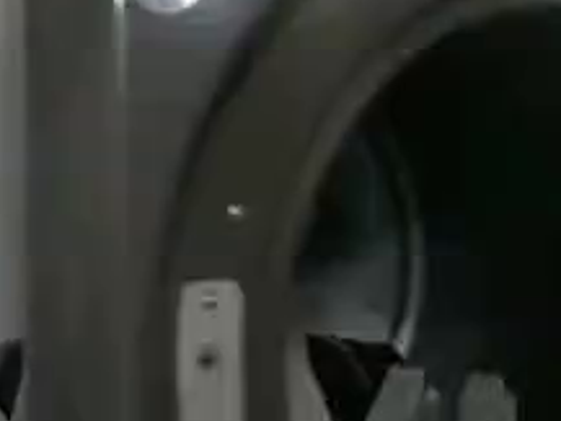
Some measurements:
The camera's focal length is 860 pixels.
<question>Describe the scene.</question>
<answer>A dim, blurry close-up shows a grey surface with a large, dark round opening, like the front of a washer or dryer. A pale upright plate with a dark spot sits on the rim to the left of the opening. Black and light grey parts show along the bottom edge.</answer>
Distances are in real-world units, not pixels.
<question>What's the length of the vector from pixel (27, 81) to pixel (283, 401)? Tell me briefly.</question>
<answer>The distance from pixel (27, 81) to pixel (283, 401) is 21.6 centimetres.</answer>
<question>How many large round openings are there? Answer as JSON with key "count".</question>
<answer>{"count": 1}</answer>
<question>What distance separates the dryer at (86, 65) from pixel (146, 256)? Answer in a sentence.</question>
<answer>The dryer at (86, 65) and pixel (146, 256) sit about 9.8 centimetres from each other.</answer>
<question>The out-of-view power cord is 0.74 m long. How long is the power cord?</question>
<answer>0.74 m</answer>
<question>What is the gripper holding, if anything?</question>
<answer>Nothing that can be clearly seen</answer>
<question>Report the depth value at the dryer at (86, 65). Answer in a sentence.</question>
<answer>Relative to the camera, the dryer at (86, 65) sits at a depth of 40.7 centimetres.</answer>
